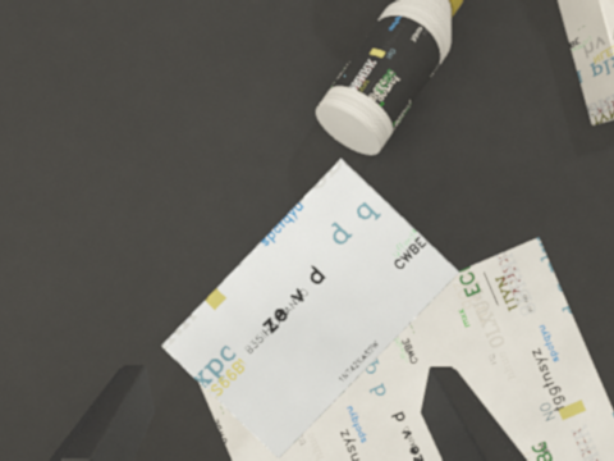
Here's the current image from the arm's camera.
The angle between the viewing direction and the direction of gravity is 4°.
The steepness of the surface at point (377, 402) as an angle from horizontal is 0°.
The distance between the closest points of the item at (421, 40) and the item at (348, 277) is 51 mm.
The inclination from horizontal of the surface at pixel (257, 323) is 0°.
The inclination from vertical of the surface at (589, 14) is 0°.
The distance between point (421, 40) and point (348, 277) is 172 mm.
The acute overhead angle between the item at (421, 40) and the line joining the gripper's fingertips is 55°.
